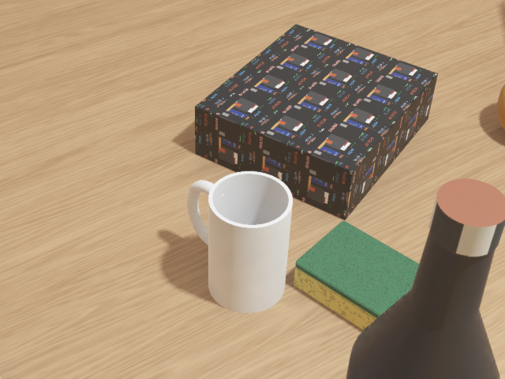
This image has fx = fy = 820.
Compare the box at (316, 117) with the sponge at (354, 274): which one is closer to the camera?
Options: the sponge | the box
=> the sponge
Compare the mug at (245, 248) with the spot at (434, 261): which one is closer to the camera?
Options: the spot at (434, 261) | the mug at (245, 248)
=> the spot at (434, 261)
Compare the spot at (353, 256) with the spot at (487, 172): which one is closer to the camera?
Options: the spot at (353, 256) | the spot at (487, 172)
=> the spot at (353, 256)
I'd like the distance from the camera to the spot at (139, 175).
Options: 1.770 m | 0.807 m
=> 0.807 m
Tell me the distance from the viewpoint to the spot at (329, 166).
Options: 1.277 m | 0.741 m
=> 0.741 m
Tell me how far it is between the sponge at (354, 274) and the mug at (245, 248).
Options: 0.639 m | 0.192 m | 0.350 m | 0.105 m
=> 0.105 m
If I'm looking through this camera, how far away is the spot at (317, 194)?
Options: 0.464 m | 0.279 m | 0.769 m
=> 0.769 m
